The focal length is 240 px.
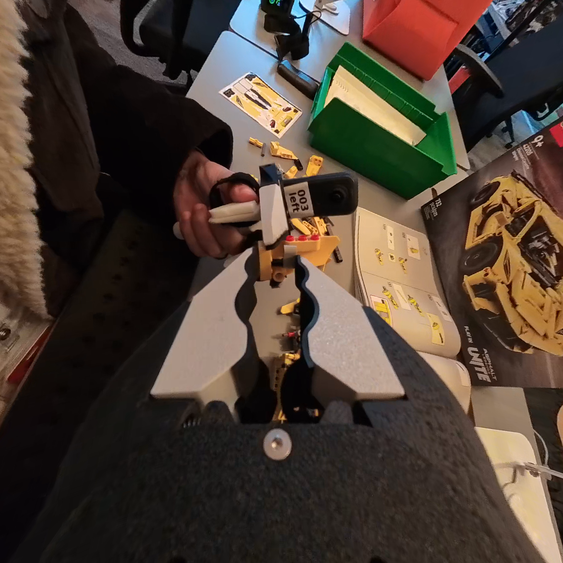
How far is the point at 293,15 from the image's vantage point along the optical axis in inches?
24.97

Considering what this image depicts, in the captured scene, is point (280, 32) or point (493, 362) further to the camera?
point (280, 32)

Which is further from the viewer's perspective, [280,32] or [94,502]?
[280,32]

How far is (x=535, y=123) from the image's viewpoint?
324.0 cm

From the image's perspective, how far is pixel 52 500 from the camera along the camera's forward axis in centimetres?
4.5

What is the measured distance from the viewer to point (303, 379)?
10.68 inches

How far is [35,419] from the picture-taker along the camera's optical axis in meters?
0.187

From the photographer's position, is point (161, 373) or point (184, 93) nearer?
point (161, 373)

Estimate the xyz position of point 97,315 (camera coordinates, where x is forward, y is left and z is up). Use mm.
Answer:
(226, 177, -33)

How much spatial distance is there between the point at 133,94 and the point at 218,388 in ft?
0.962

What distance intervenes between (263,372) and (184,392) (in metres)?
0.242

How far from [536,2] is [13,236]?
3736 millimetres

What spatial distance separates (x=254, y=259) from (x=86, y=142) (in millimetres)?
181

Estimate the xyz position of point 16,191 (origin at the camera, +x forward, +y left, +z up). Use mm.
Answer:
(139, 155, 53)

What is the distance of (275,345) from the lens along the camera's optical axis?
1.017 feet

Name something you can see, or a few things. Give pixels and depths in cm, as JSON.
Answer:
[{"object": "open instruction booklet", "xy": [402, 286], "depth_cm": 42.4}, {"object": "red studs", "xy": [301, 238], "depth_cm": 15.0}, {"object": "green bin", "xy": [381, 127], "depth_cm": 41.1}, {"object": "grey table", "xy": [213, 64], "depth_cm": 45.4}]

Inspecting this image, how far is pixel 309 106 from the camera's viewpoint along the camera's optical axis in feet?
1.727

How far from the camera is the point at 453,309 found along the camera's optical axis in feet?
1.484
